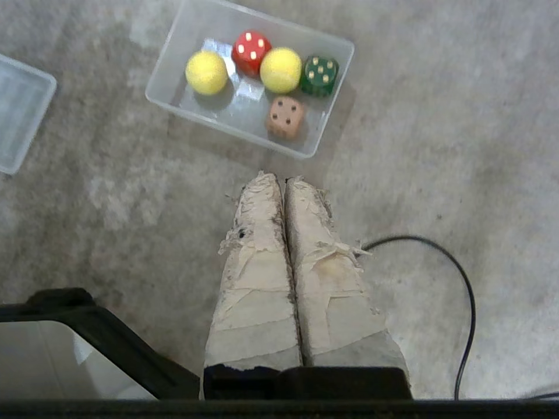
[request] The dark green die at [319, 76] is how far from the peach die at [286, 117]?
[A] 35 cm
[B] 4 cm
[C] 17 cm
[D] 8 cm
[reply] [D]
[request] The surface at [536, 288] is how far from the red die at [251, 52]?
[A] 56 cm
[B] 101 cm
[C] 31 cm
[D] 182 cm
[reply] [A]
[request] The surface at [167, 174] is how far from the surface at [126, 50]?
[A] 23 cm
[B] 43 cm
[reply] [A]
